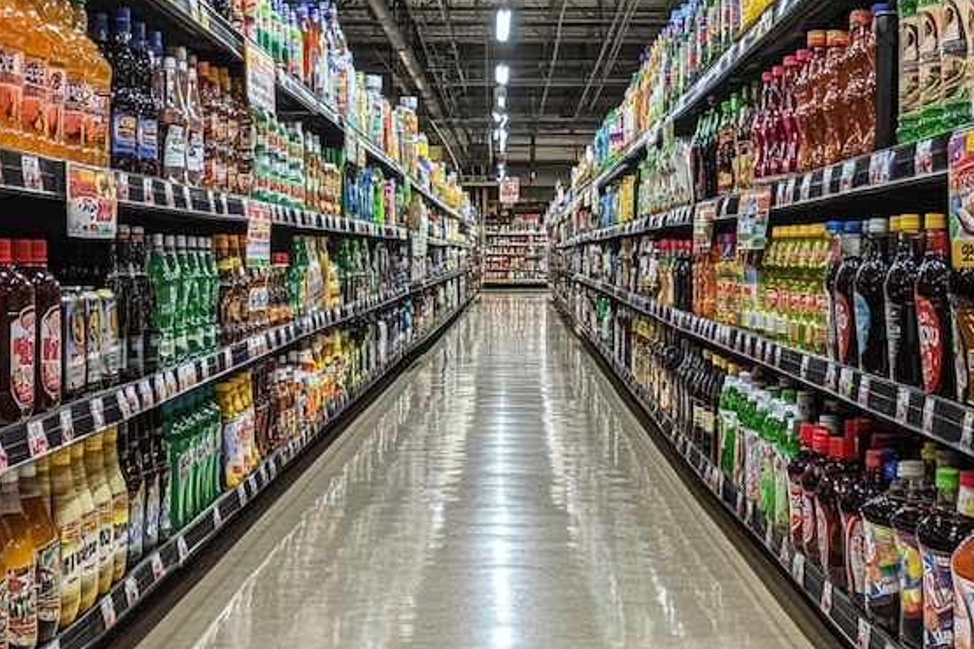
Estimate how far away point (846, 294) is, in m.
2.436
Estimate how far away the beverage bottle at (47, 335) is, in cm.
206.1
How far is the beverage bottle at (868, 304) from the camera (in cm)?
231.0
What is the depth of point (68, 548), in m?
2.164
